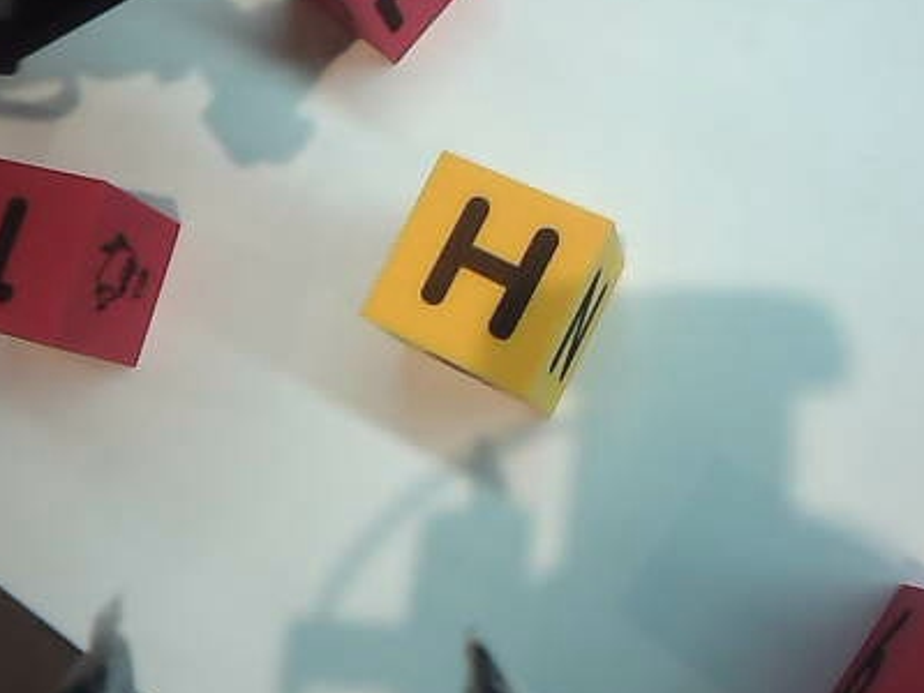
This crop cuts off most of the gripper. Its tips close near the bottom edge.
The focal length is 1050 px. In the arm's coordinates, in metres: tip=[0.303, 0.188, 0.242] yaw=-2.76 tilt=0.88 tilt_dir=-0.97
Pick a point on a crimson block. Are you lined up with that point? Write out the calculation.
Crimson block: pixel (45, 255)
Spot straight below the gripper: (564, 617)
Error right in the image ≈ -0.140 m
Error up in the image ≈ 0.096 m
Image right, in the arm's axes = (cos(yaw), sin(yaw)) = (cos(-2.76), sin(-2.76)) = (-0.928, -0.372)
Image up, in the arm's axes = (-sin(yaw), cos(yaw)) = (0.372, -0.928)
Move = error right * image right + error up * image up = -0.140 * (-0.928, -0.372) + 0.096 * (0.372, -0.928) = (0.166, -0.037) m
Target = tip + move = (0.303, 0.188) + (0.166, -0.037) = (0.469, 0.151) m
Length of the move = sqrt(0.166^2 + (-0.037)^2) = 0.170 m
Lined up (within 0.02 m)? 0.170 >= 0.02, so no
